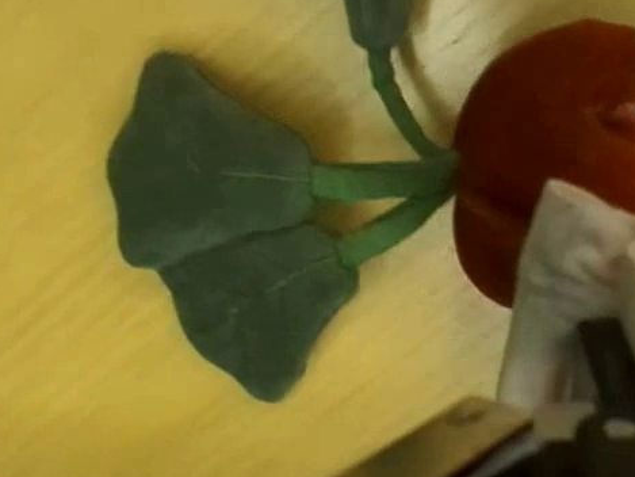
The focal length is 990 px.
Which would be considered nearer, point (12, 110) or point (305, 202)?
point (305, 202)

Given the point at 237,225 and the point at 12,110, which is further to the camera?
the point at 12,110

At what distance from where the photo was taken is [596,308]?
15.7cm

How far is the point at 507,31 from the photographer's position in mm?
299

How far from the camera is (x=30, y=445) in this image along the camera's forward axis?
38.5cm

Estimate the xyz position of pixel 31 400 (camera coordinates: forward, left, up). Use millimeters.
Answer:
(379, 102, -59)

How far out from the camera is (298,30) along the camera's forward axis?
1.043ft

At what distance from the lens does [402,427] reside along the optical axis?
344 millimetres

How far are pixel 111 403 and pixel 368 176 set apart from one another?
0.452ft

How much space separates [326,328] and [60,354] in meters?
0.099

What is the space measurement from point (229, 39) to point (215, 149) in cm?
3.9

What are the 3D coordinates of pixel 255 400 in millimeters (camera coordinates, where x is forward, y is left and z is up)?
(357, 21, -58)

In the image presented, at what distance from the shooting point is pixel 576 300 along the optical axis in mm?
159

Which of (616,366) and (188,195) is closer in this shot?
(616,366)

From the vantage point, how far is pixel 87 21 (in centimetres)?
33.5

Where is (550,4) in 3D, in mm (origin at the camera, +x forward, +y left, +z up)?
(295, -70, 70)

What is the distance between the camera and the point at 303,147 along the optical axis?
1.010 feet

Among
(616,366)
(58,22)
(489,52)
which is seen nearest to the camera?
(616,366)

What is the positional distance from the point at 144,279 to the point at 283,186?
0.075m

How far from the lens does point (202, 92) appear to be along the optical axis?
0.313 metres

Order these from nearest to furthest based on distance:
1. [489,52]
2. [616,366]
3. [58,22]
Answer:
[616,366], [489,52], [58,22]

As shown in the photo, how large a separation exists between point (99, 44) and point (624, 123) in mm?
183

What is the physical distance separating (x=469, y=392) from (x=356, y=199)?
80 millimetres
